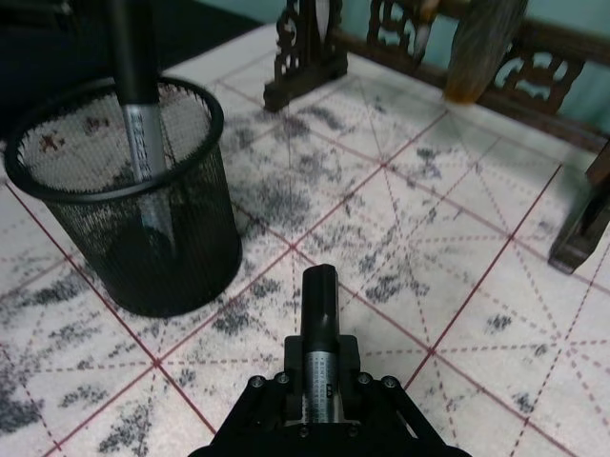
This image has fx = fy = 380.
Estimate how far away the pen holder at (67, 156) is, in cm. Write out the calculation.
Real size ≈ 12.2 cm
Opposite edges: (105, 80), (138, 314)
Apparent size = sqrt((138 - 105)^2 + (314 - 80)^2) = 236 px
Distance = focal length * real size / apparent size = 380 * 12.2 / 236 = 19.6 cm
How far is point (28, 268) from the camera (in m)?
0.23
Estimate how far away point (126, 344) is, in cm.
19.7
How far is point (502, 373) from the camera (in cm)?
18.7
